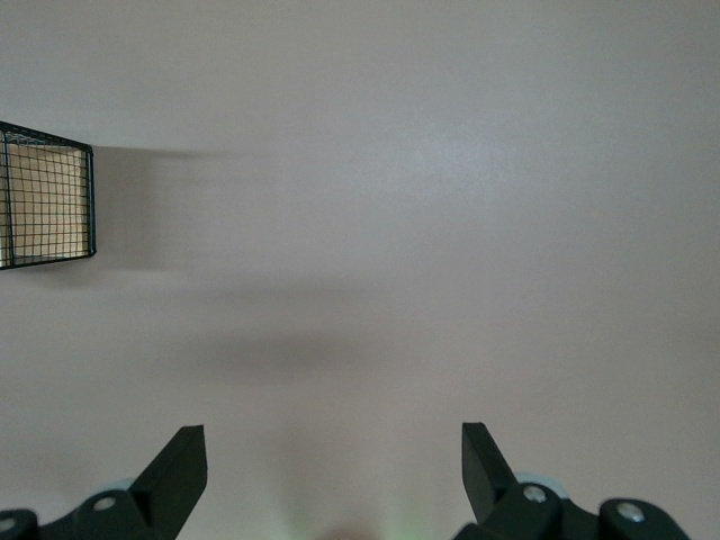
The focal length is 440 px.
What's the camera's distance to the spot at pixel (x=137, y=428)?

0.676 metres.

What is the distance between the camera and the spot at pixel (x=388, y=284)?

0.632 metres.

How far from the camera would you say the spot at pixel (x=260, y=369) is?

0.656 metres.

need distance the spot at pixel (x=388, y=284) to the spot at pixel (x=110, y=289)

0.415 metres.

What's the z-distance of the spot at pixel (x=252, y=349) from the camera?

0.652 metres.

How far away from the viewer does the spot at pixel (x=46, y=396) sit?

0.673 metres.

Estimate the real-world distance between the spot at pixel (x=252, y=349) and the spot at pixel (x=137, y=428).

0.228 metres.

